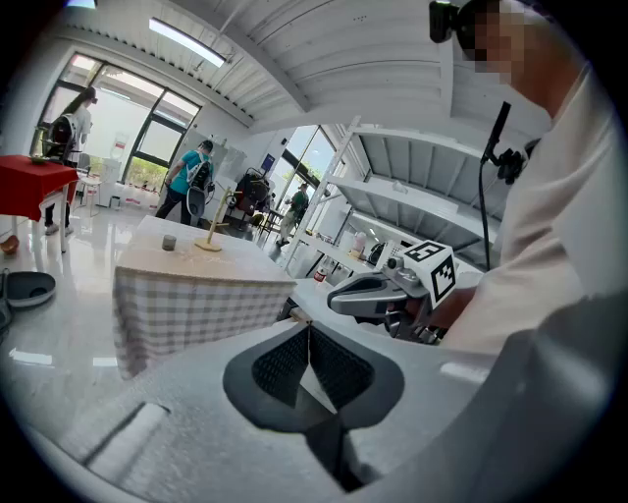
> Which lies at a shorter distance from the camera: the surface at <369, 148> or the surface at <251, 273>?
That's the surface at <251, 273>.
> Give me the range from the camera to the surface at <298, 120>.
Estimated at 2.091 metres.
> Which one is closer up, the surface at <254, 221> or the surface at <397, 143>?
It's the surface at <397, 143>.
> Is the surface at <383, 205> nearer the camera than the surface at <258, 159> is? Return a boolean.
true
